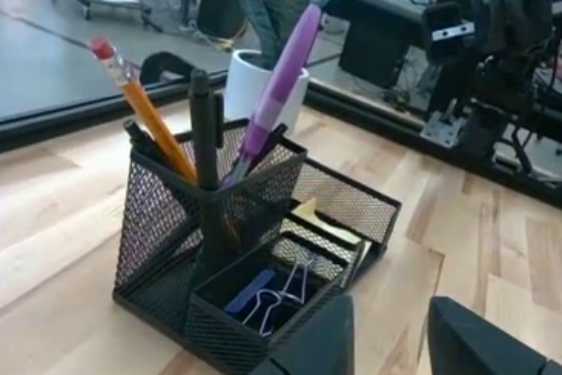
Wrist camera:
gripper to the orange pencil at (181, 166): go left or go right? left
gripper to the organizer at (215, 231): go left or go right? left
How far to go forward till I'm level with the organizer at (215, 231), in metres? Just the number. 0.162
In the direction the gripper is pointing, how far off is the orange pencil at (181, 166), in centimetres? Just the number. 16.3
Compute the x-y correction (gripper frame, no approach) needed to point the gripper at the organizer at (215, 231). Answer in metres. left 0.084, down 0.039
